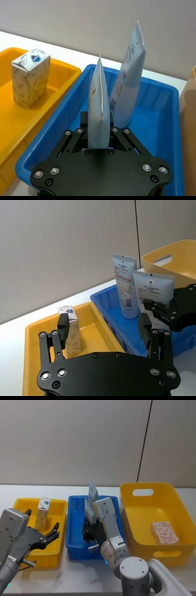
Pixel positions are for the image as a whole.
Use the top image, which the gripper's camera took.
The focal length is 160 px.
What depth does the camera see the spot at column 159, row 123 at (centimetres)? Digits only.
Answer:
28.2
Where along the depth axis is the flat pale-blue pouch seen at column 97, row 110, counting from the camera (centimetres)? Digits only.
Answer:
12.1
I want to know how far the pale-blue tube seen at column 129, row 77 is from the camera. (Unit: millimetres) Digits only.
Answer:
186
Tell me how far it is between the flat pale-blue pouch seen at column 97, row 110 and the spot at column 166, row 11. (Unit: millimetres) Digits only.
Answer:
314
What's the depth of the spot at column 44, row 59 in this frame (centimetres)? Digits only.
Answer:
23.2
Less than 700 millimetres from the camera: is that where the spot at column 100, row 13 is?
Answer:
yep
